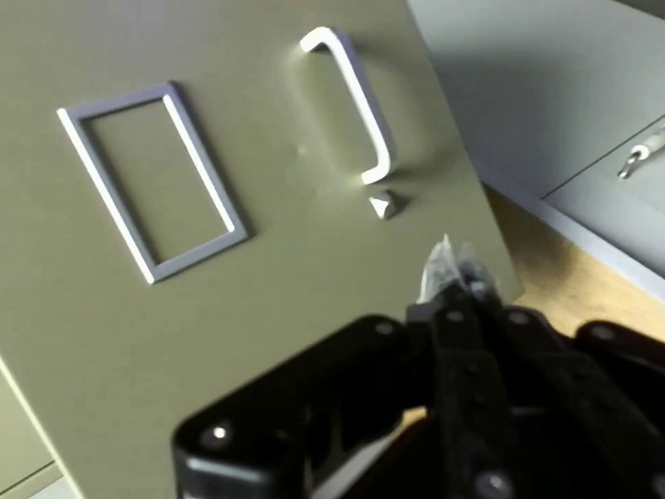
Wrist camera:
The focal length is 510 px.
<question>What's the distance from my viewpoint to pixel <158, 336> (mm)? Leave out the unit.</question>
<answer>260</answer>
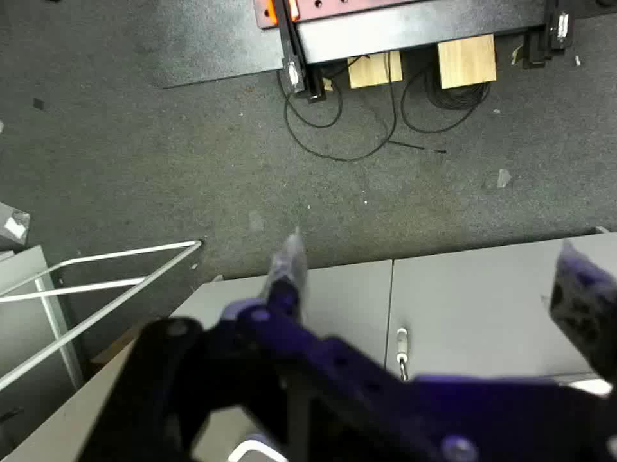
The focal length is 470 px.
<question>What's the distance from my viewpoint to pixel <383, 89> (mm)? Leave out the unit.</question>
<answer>1519</answer>
